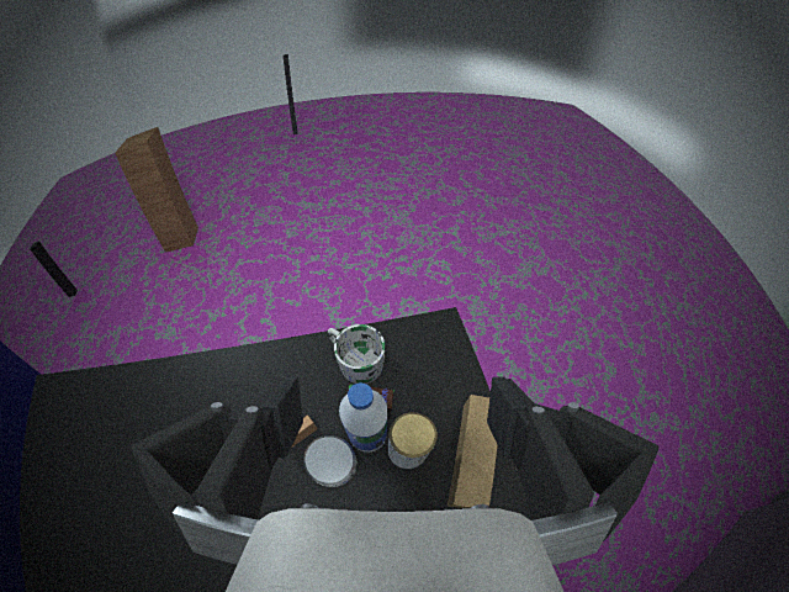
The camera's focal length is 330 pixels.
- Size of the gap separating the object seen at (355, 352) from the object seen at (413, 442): 0.11 metres
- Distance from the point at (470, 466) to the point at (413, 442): 0.12 metres
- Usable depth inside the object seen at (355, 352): 0.07 metres
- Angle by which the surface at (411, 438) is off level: 0 deg
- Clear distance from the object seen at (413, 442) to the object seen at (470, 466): 0.05 metres
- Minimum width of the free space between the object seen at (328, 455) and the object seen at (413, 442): 0.05 metres
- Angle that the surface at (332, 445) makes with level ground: 0 deg
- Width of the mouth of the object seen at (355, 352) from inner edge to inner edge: 0.08 metres
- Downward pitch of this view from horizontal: 52 deg
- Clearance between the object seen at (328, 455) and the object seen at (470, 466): 0.16 metres
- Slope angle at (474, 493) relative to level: 0 deg
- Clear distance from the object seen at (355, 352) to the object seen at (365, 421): 0.06 metres
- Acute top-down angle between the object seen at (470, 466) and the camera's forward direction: 11 deg
